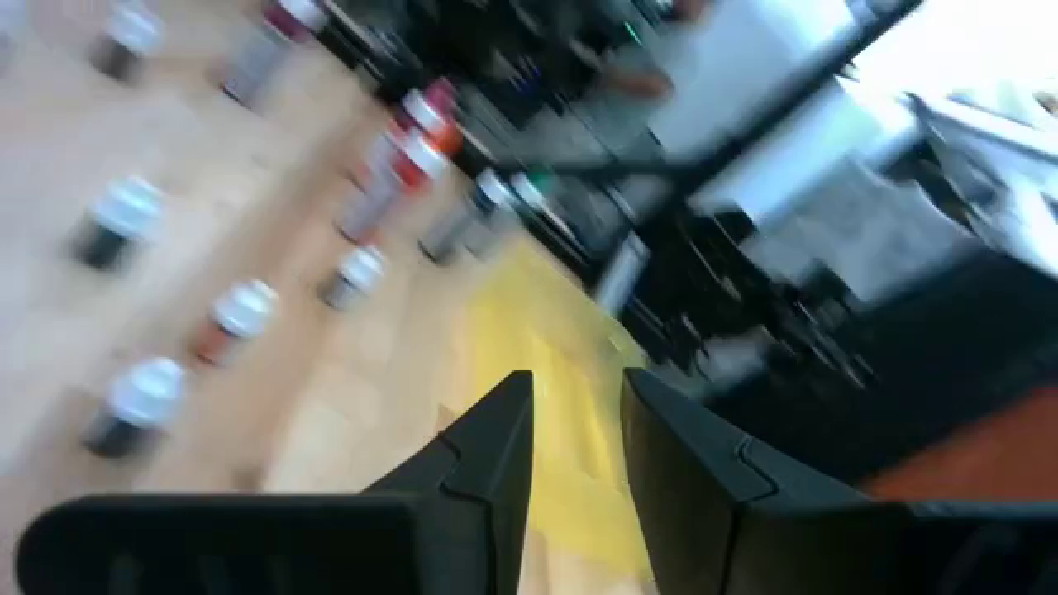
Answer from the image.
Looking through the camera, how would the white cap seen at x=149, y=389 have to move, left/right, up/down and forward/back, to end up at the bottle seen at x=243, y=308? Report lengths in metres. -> 0.001 m to the right, then 0.027 m up, then 0.057 m forward
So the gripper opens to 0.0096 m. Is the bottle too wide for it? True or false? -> true
